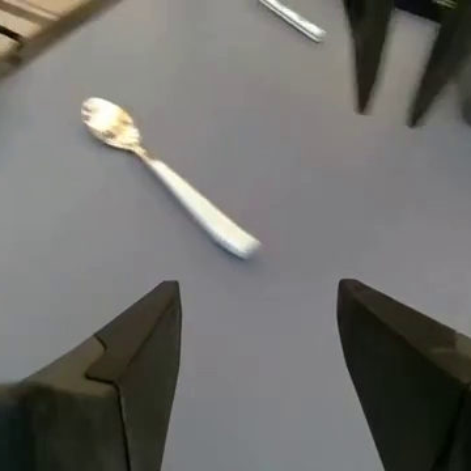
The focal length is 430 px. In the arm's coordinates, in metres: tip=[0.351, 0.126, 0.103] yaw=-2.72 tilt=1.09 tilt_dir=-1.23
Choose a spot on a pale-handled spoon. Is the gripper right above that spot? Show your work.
Pale-handled spoon: at (107, 119)
Spot straight below the gripper: (201, 438)
Error right in the picture ≈ -0.076 m
Error up in the picture ≈ 0.205 m
Picture right, in the arm's axes = (cos(yaw), sin(yaw)) = (cos(-2.72), sin(-2.72)) = (-0.912, -0.409)
Picture up, in the arm's axes = (-sin(yaw), cos(yaw)) = (0.409, -0.912)
Move = error right × picture right + error up × picture up = -0.076 × (-0.912, -0.409) + 0.205 × (0.409, -0.912) = (0.153, -0.156) m
New position = tip + move = (0.351, 0.126) + (0.153, -0.156) = (0.504, -0.030) m
Distance to move = √(0.153² + (-0.156)²) = 0.219 m
Lined up (within 0.02 m)? 0.219 ≥ 0.02, so no
